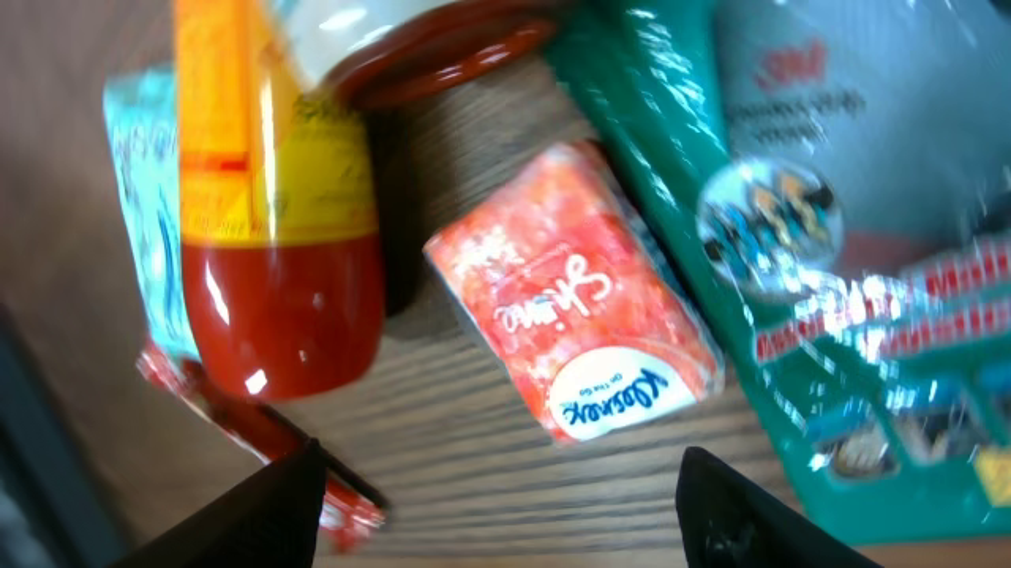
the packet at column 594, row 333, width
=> 5.0 centimeters
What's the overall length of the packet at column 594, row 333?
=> 7.2 centimeters
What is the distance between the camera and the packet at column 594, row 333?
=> 13.1 centimeters
